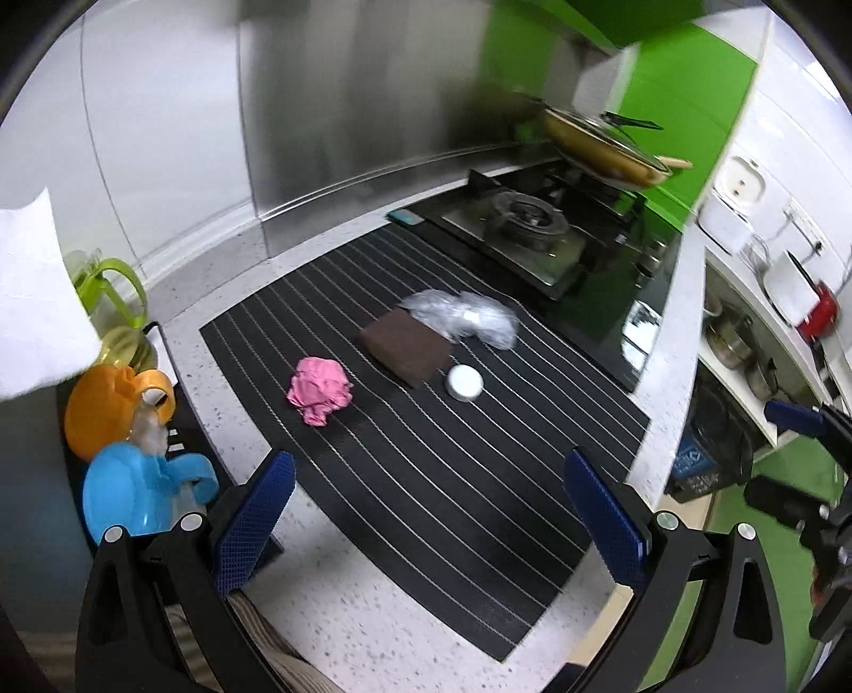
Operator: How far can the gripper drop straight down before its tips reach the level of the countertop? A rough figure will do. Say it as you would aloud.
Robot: One hundred thirty-six millimetres
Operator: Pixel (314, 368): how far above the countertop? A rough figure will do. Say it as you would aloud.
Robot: Thirty-eight millimetres
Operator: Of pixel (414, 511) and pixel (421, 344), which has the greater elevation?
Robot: Pixel (421, 344)
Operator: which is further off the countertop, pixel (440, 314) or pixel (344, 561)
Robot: Pixel (440, 314)
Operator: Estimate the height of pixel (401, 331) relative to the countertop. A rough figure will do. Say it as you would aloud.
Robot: Twenty-eight millimetres
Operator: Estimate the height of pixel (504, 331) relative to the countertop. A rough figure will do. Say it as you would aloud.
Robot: Twenty-five millimetres
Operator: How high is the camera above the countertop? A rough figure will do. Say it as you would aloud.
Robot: Two hundred sixty-three millimetres
